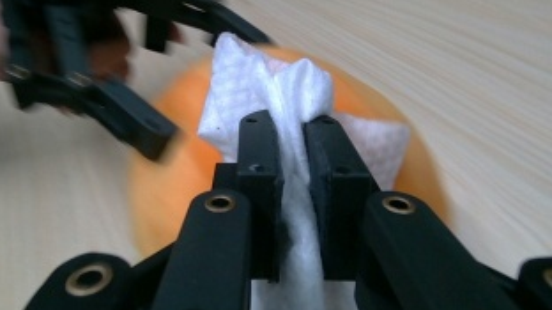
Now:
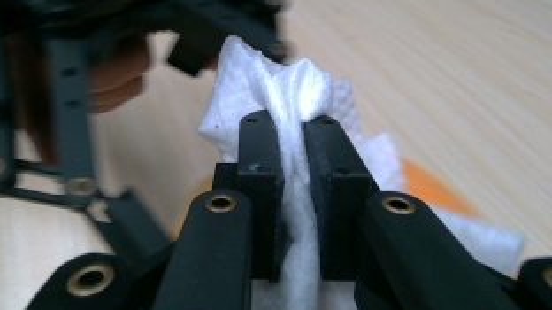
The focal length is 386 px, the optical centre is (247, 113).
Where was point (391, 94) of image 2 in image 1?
[381, 58]
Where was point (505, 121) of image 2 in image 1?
[515, 54]
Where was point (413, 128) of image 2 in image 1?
[407, 85]
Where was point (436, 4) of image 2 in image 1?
out of view
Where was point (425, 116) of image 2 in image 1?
[420, 70]
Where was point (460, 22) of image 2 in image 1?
out of view
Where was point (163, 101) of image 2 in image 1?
hidden
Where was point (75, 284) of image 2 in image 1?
on the gripper
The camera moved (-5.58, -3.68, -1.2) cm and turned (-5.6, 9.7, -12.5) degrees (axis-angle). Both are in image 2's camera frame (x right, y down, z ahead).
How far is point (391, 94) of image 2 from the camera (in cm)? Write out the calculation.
Same point in image 1: (381, 58)
Lens distortion: small
Corrected for the turn = (381, 58) rotated by (5.6, -9.7, 12.5) degrees = (325, 45)
Shift in x = 325 - 391 = -66 px
Pixels from centre = 325 - 247 = 78 px
Depth = (focal length × move right - pixels from centre × move ahead) / shift = (386 × (-5.58) - 78 × (-1.2)) / (-66) = (-2153.88 - (-93.6)) / (-66) = -2060.28 / (-66) = 31.2 cm
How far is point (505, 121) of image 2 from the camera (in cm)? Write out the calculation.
Same point in image 1: (515, 54)
Lens distortion: small
Corrected for the turn = (515, 54) rotated by (5.6, -9.7, 12.5) degrees = (440, 71)
Shift in x = 440 - 505 = -65 px
Pixels from centre = 440 - 247 = 193 px
Depth = (focal length × move right - pixels from centre × move ahead) / shift = (386 × (-5.58) - 193 × (-1.2)) / (-65) = (-2153.88 - (-231.6)) / (-65) = -1922.28 / (-65) = 29.6 cm
